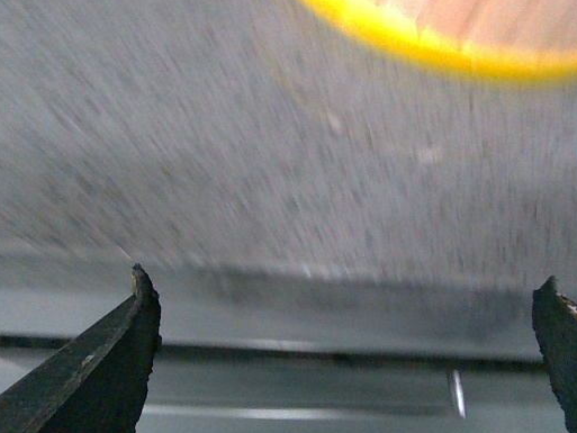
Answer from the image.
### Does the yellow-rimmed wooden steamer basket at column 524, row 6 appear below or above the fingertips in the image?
above

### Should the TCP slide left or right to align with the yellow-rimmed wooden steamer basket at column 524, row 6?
right

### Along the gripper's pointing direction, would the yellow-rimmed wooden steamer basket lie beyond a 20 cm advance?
no

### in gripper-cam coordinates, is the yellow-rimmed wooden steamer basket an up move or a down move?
up

